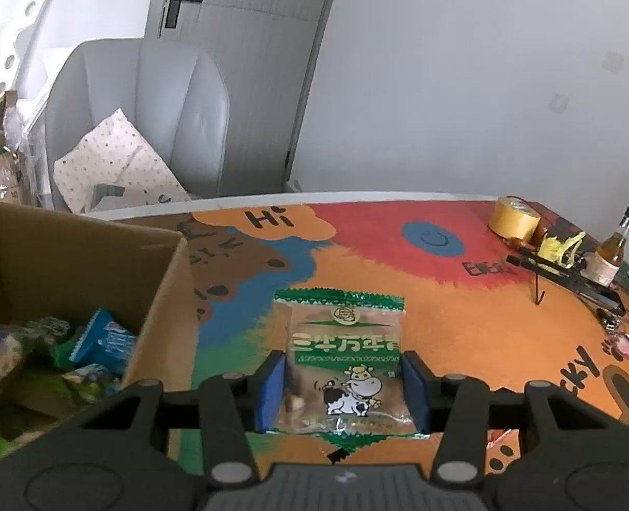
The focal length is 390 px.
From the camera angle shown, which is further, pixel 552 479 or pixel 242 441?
pixel 242 441

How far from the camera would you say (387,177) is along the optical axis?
4.771 ft

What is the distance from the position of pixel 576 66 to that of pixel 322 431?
106.3cm

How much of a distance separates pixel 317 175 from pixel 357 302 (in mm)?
1784

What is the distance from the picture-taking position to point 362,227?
494 mm

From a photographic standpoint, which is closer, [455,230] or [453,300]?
[453,300]

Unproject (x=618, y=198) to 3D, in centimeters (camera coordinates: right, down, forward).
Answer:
(71.9, -14.6, 70.3)

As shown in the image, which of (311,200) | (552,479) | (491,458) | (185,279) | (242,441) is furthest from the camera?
(311,200)

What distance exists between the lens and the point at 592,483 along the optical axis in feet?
0.143

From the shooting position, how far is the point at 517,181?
0.962m

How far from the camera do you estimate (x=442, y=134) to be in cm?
118.9

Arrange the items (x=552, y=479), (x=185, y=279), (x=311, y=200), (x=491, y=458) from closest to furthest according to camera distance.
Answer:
(x=552, y=479) < (x=185, y=279) < (x=491, y=458) < (x=311, y=200)

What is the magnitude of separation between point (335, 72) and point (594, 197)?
52.23 inches

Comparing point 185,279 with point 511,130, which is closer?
point 185,279

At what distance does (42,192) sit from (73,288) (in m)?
1.769

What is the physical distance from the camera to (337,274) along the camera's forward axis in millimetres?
391

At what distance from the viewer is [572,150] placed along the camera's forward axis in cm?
79.8

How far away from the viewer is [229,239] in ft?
1.328

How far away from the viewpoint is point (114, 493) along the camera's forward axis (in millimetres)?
48

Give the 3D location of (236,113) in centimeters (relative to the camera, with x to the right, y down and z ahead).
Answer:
(-40.1, -71.7, 183.9)

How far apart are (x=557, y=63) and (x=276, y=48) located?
4.447 ft

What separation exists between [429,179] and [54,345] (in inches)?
49.04

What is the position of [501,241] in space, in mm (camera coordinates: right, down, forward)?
(296, -24, 563)
